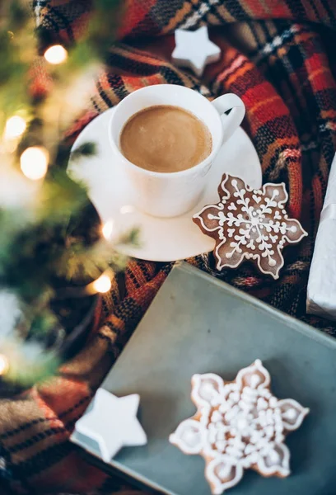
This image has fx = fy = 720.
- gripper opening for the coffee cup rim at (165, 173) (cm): 8.1
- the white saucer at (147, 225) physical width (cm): 14.4
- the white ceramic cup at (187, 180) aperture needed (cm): 9.1
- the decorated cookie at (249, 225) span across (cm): 7.5
